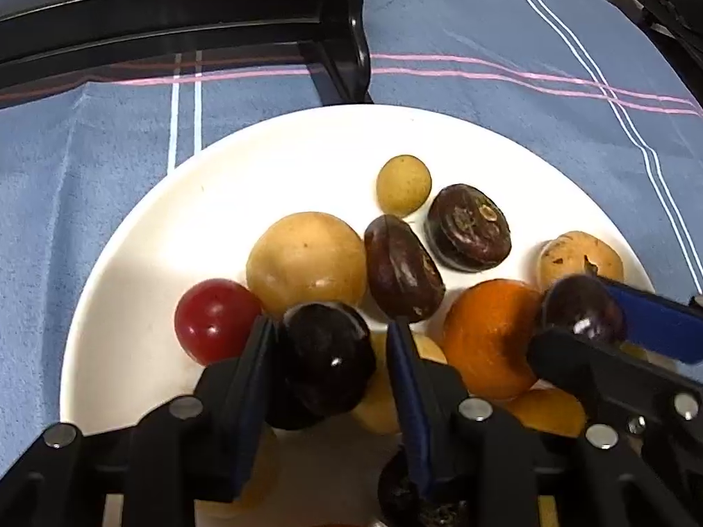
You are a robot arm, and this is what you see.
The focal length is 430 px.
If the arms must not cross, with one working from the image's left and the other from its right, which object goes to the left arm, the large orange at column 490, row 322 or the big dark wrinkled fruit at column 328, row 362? the big dark wrinkled fruit
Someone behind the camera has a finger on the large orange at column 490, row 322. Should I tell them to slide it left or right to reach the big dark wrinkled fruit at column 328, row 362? left
